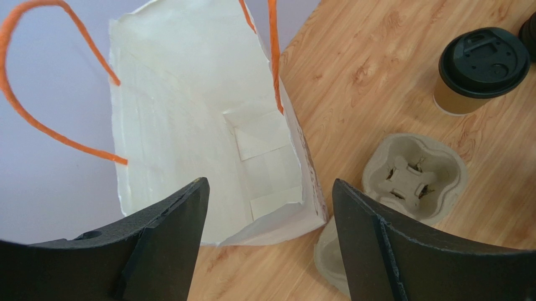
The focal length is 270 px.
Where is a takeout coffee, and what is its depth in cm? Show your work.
Location: (481, 69)
Edge pixels: (459, 36), (492, 98)
Size in the image = √((492 - 459)² + (98 - 36)²) = 70 px
True size ≈ 8.3 cm
Depth = focal length · true size / size in the image = 270 · 8.3 / 70 = 32.0 cm
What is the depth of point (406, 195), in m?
0.361
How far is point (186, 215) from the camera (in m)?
0.112
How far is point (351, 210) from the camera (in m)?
0.117
